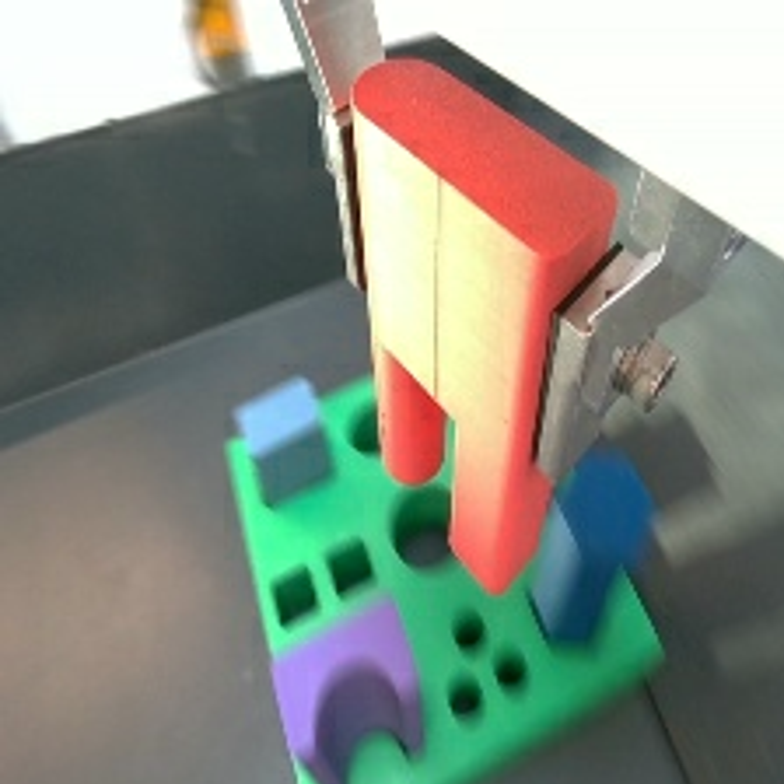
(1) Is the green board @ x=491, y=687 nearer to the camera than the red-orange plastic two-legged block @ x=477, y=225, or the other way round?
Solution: The red-orange plastic two-legged block
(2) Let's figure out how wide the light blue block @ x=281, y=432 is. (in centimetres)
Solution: 4.5cm
